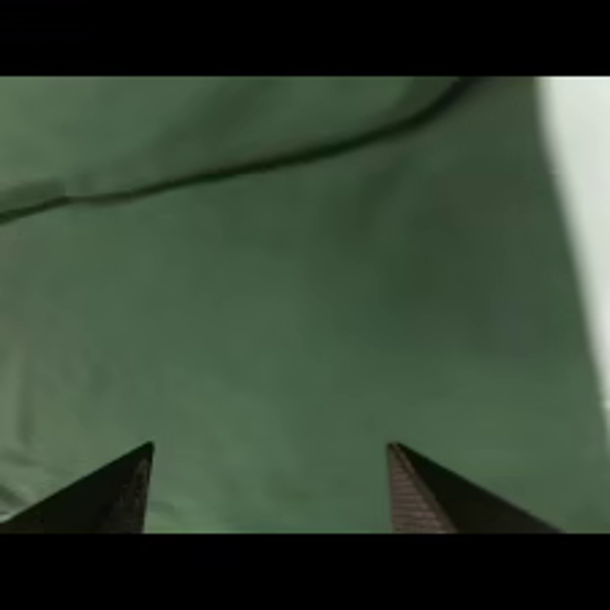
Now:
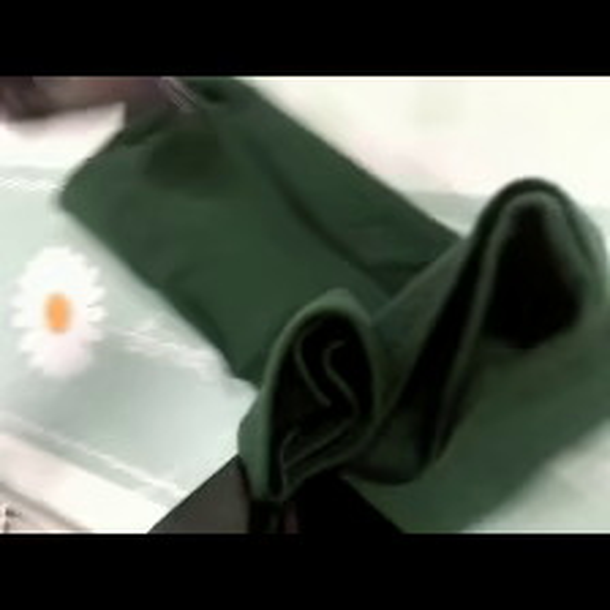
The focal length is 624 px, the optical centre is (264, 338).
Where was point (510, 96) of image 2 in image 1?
out of view
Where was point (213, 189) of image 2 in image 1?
out of view
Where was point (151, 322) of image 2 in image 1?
out of view
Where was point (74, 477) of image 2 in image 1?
out of view
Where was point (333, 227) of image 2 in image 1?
out of view
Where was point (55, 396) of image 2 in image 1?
out of view
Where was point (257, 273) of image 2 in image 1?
out of view
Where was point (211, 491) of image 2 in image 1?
on the gripper
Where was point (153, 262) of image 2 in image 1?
out of view
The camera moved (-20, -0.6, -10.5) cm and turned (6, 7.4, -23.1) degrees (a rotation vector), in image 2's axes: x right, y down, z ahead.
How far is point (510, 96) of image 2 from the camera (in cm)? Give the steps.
In image 1: out of view, so can't triangulate
Depth ≈ 36.9 cm
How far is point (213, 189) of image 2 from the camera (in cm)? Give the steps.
In image 1: out of view, so can't triangulate
Depth ≈ 45.8 cm
